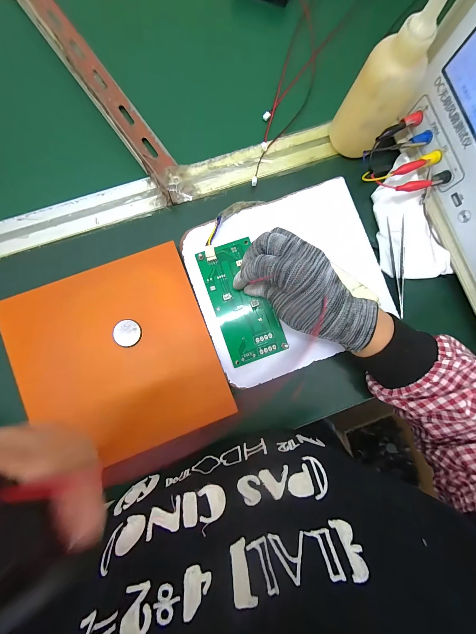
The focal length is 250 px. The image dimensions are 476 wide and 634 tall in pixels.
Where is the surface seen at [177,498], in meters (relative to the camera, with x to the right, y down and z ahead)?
(-0.049, 0.148, 0.202)

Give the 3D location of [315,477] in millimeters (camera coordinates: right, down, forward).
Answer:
(61, 128, 196)

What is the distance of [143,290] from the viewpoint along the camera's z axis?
0.27 meters

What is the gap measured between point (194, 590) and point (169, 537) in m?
0.03

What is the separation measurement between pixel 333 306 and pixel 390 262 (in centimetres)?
14.0

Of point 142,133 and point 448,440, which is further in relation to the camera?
point 142,133

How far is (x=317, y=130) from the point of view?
0.32 meters

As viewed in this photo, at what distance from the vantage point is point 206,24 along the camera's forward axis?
0.39 metres

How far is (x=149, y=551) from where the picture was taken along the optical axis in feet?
0.58

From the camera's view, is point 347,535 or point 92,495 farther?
point 347,535

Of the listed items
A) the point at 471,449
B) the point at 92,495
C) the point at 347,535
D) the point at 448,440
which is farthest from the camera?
the point at 448,440

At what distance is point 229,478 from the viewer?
0.676 ft

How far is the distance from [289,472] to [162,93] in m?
0.56

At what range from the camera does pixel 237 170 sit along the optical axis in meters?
0.31

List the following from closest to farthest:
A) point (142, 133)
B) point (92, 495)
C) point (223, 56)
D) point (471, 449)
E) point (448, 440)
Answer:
point (92, 495) → point (471, 449) → point (448, 440) → point (142, 133) → point (223, 56)

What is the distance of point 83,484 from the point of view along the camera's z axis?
99 millimetres

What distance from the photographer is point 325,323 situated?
0.23 m

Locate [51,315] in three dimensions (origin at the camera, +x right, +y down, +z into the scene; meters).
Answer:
(-0.193, -0.002, 0.256)

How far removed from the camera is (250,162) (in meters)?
0.31

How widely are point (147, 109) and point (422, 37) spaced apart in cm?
38.2

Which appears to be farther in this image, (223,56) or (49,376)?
(223,56)

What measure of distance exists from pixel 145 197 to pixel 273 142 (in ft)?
0.58

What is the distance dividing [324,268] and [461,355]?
0.540ft
